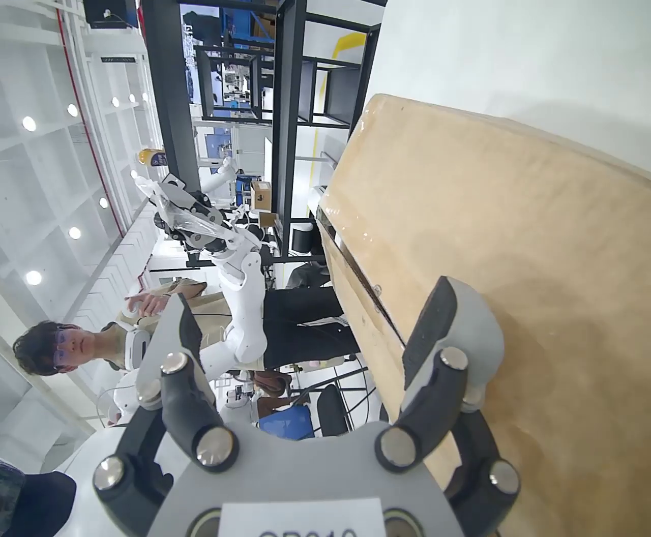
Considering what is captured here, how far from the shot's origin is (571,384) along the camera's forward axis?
84mm

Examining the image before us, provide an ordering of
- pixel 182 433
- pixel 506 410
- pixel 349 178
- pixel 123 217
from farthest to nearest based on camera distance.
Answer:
pixel 123 217 > pixel 349 178 > pixel 506 410 > pixel 182 433

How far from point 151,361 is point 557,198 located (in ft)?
0.542

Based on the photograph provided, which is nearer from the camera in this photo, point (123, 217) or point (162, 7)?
point (162, 7)

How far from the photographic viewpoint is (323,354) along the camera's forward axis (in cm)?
78.3

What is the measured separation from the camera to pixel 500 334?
0.077 metres

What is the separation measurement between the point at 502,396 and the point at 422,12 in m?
0.534

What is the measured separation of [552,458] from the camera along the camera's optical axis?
0.085m

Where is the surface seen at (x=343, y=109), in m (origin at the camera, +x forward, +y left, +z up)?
(1.467, -0.151, 0.951)

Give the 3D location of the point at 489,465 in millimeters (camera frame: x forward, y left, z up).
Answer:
(61, -45, -53)

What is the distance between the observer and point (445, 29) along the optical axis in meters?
0.323

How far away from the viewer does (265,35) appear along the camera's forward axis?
2.630m

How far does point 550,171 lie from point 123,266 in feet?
18.014

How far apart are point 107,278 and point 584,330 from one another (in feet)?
17.603

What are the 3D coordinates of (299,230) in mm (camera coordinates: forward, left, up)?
(1509, 118, 209)

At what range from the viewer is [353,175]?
24.1 cm

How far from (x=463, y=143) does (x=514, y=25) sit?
25.5 cm

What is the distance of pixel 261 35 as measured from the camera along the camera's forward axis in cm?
262.3

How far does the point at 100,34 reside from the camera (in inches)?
128.13

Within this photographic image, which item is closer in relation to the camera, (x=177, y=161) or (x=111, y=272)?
(x=177, y=161)

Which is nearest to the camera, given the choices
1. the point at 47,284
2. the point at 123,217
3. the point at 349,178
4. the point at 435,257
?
the point at 435,257

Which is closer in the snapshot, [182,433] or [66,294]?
[182,433]

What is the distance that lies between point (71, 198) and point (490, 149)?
5.870 meters
